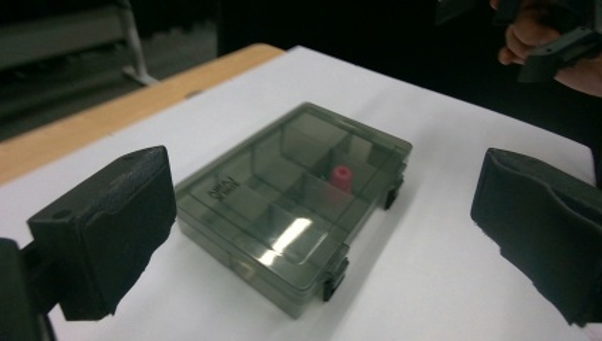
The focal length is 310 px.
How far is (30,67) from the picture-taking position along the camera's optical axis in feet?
5.547

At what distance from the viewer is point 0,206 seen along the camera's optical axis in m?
0.267

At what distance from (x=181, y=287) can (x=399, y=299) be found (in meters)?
0.169

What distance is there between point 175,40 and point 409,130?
91.06 inches

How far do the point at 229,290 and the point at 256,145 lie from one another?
13.7 cm

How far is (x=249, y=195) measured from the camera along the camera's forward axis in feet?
0.817

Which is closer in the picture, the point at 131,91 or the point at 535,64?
the point at 535,64

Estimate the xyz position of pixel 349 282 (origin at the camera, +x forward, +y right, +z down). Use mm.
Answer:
(248, 39, 90)

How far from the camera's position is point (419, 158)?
38.0 centimetres

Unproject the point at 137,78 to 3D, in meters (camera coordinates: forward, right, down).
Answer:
(1.716, -0.918, -0.515)

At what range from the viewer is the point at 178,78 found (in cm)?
51.0

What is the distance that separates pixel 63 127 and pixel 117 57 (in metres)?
1.884

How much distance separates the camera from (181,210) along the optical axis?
0.231 m

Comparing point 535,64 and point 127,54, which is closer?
point 535,64

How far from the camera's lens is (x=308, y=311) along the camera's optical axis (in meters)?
0.227

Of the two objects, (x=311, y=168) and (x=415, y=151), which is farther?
(x=415, y=151)

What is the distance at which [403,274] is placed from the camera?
258 mm
